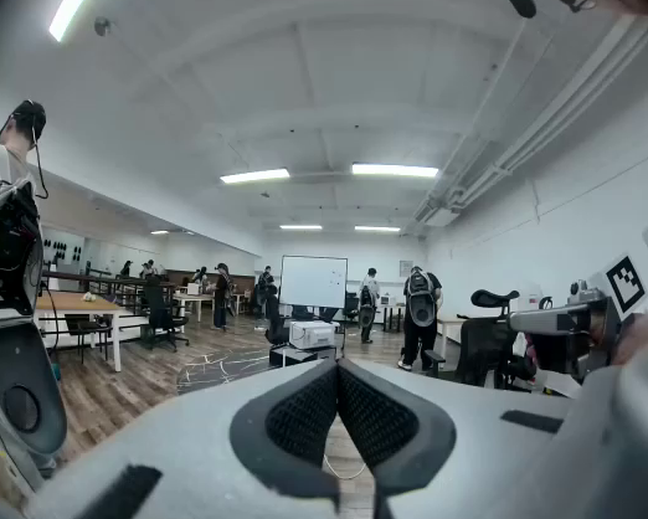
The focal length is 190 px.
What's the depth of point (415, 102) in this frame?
It's about 200.7 centimetres away.
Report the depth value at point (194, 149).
Roughly 304.1 centimetres from the viewpoint.
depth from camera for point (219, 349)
Approximately 275.9 centimetres.
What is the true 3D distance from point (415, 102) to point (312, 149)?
Roughly 191.1 centimetres.
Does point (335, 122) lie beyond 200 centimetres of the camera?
Yes
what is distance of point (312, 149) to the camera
About 321.5 centimetres.
